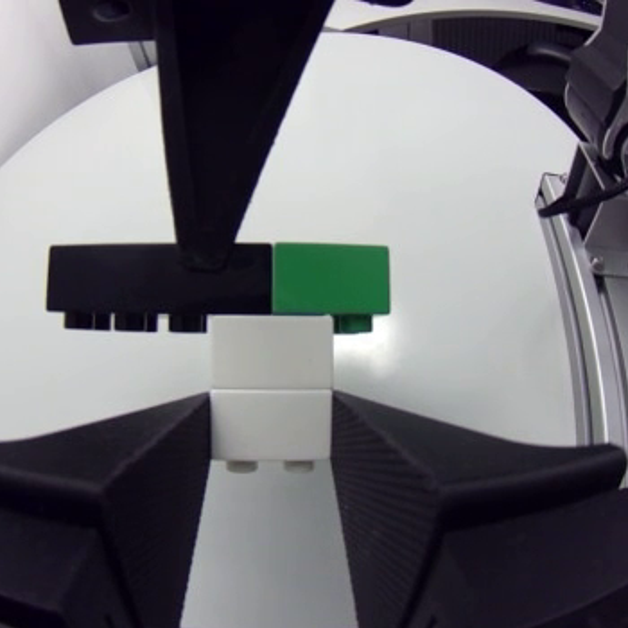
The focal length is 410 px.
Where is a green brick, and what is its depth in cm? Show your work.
Location: (332, 277)
Edges: (273, 285), (390, 289)
Size in the image = sqrt((390 - 273)^2 + (289 - 285)^2) = 117 px
True size ≈ 3.2 cm
Distance from the camera = focal length * true size / size in the image = 410 * 3.2 / 117 = 11.2 cm
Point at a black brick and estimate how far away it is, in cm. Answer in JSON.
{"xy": [158, 284], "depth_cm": 10.7}
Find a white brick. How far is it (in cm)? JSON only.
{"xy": [271, 366], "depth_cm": 10.4}
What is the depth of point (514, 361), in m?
0.244
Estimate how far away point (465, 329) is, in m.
0.268
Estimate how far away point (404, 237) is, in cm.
32.9
